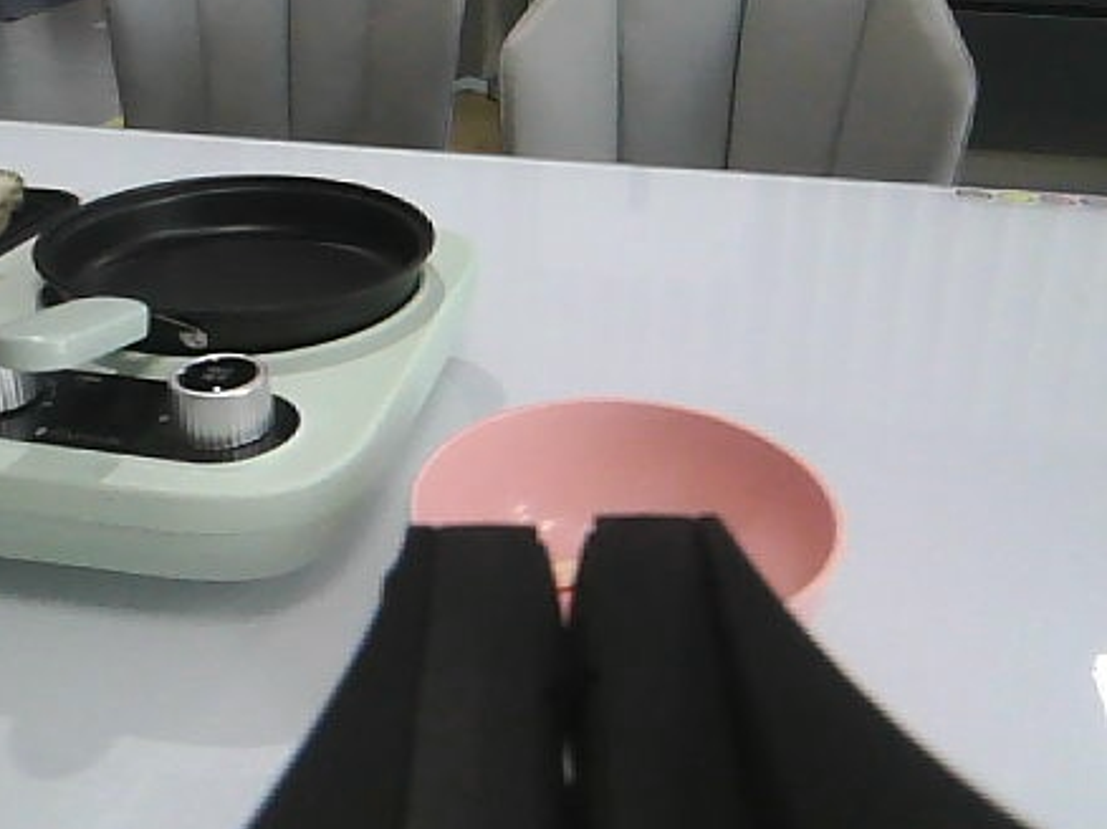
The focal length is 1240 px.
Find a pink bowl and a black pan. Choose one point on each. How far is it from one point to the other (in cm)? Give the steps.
Pink bowl: pixel (557, 466), depth ≈ 43.0 cm
Black pan: pixel (243, 264), depth ≈ 55.9 cm
Offset across the image ≈ 15.6 cm
Depth offset = 55.9 − 43.0 = 12.9 cm
Distance = √(offset across the image² + depth offset²) = √(15.6² + 12.9²) = 20.2 cm
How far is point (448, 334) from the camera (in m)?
0.52
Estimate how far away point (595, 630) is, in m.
0.10
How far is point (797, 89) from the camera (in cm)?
131.1
